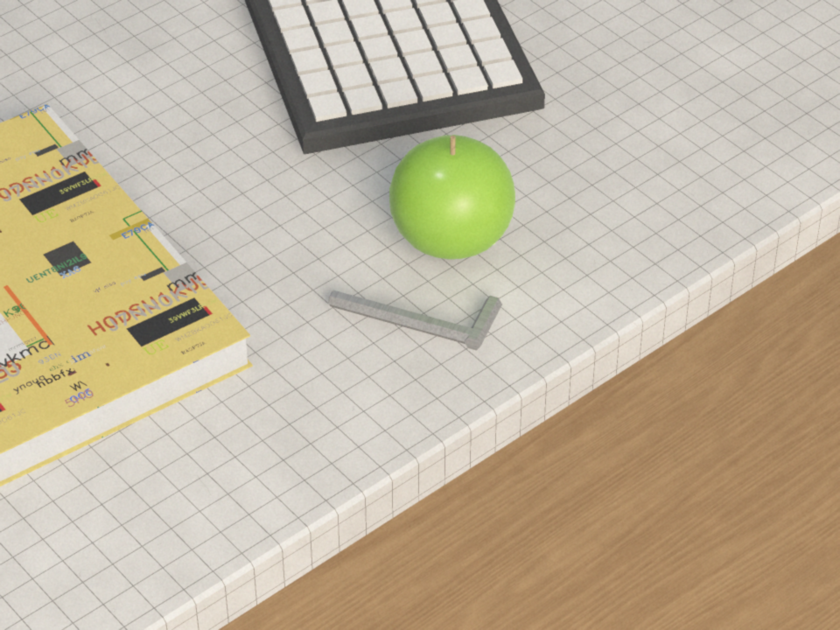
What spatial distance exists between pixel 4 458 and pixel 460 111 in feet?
1.038

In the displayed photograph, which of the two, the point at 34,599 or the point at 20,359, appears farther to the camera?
the point at 20,359

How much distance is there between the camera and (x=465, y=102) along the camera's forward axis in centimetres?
120.9

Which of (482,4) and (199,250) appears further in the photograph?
(482,4)

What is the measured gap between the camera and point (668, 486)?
6.916ft

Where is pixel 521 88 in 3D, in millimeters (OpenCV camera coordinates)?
(53, -118, 1217)

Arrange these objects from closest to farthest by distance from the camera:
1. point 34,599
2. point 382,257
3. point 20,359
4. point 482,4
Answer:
1. point 34,599
2. point 20,359
3. point 382,257
4. point 482,4

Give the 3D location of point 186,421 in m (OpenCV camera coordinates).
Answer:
(-0.107, 0.049, 1.072)

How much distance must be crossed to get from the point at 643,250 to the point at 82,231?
0.900ft

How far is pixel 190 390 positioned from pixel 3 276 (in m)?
0.109

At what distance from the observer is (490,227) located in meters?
1.117

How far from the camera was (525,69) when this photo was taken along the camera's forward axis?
4.030ft

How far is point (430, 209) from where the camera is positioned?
110.9cm

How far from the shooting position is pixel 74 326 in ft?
3.561

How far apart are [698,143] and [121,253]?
306mm

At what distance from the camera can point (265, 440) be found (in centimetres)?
106.4

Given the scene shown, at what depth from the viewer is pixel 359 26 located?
124.9 centimetres
